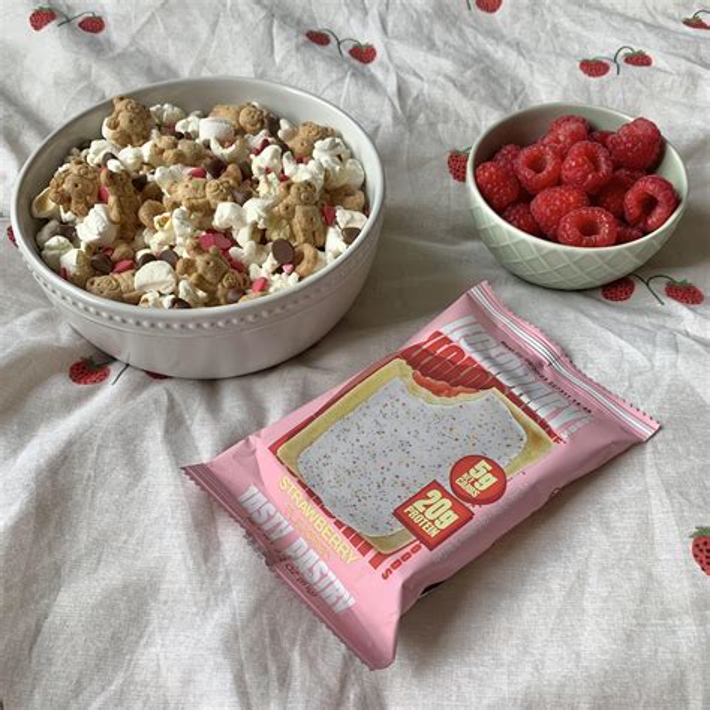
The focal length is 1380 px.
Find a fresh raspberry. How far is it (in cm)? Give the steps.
Location: (649, 202)
Edges: (632, 225), (667, 180)
Span in pixels = √((667 - 632)² + (225 - 180)²) = 57 px
Actual span ≈ 2.4 cm
Distance = focal length × actual span / span in pixels = 1380 × 2.4 / 57 = 58.1 cm
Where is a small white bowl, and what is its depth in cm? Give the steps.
Location: (222, 322)
Edges: (30, 271), (378, 238)
Span in pixels = √((378 - 30)² + (271 - 238)²) = 350 px
Actual span ≈ 13.9 cm
Distance = focal length × actual span / span in pixels = 1380 × 13.9 / 350 = 54.8 cm
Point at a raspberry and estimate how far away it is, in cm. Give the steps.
Location: (587, 228)
Edges: (557, 229), (614, 226)
Span in pixels = √((614 - 557)² + (229 - 226)²) = 57 px
Actual span ≈ 2.4 cm
Distance = focal length × actual span / span in pixels = 1380 × 2.4 / 57 = 58.1 cm
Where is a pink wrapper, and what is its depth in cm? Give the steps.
Location: (418, 468)
Edges: (265, 557), (580, 373)
Span in pixels = √((580 - 265)² + (557 - 373)²) = 365 px
Actual span ≈ 13.9 cm
Distance = focal length × actual span / span in pixels = 1380 × 13.9 / 365 = 52.6 cm
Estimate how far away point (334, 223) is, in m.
0.572
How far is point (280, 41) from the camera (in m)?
0.712
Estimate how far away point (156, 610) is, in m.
0.501
